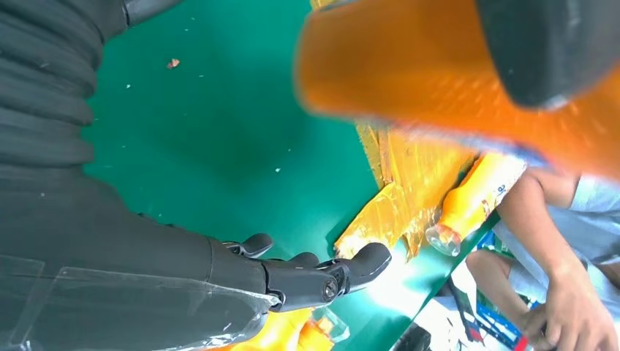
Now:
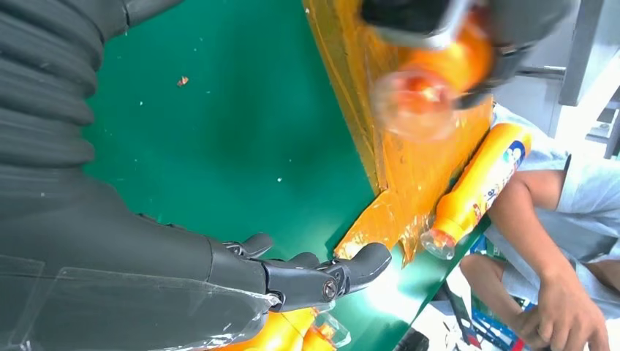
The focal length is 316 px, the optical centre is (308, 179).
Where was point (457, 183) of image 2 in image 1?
[466, 177]
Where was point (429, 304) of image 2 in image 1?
[433, 299]
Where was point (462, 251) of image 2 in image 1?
[468, 247]
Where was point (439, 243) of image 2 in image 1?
[445, 239]
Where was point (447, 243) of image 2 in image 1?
[453, 239]
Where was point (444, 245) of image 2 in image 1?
[450, 241]
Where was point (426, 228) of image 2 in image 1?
[432, 223]
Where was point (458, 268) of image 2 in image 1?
[463, 263]
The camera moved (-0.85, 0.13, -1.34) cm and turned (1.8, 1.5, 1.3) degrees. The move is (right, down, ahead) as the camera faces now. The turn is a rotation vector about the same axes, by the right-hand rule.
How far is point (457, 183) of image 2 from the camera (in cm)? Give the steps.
Same point in image 1: (466, 177)
Lens distortion: small
With the camera's turn undone = (466, 177) rotated by (-1.8, -1.5, -1.3) degrees = (456, 183)
Disparity in x = 456 - 457 = -1 px, too small to triangulate
Depth ≈ 57.3 cm
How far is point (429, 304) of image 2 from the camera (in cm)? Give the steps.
Same point in image 1: (433, 299)
Lens distortion: small
With the camera's turn undone = (433, 299) rotated by (-1.8, -1.5, -1.3) degrees = (428, 306)
Disparity in y = 306 - 304 = 2 px, too small to triangulate
Depth ≈ 75.8 cm
